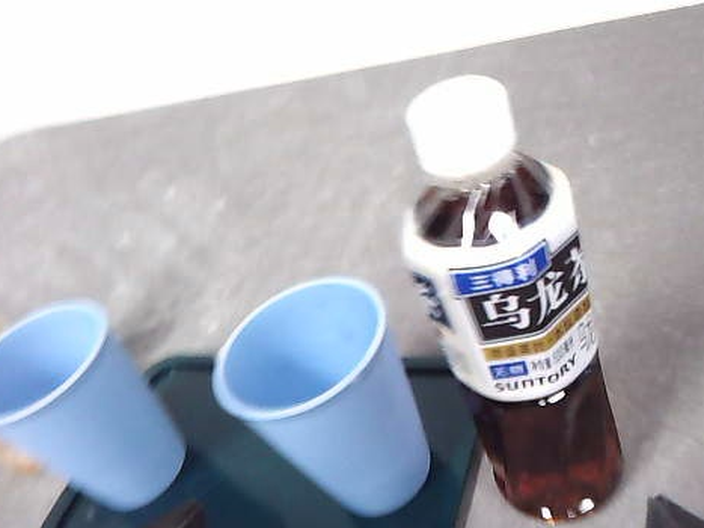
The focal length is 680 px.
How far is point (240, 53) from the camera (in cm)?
75.0
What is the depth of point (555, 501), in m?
0.323
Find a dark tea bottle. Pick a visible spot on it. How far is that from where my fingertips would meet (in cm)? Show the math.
Where the fingertips would meet: at (430, 521), depth ≈ 12.3 cm
Dark tea bottle: at (519, 299), depth ≈ 22.8 cm
Forward = object depth − fingertip depth = 22.8 − 12.3 = 10.5 cm
Right of the fingertips ≈ 3.1 cm
Down from the fingertips ≈ -5.0 cm
Total distance = √(forward² + right² + down²) = √(10.5² + 3.1² + (-5.0)²) = 12.0 cm
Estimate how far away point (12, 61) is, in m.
0.824
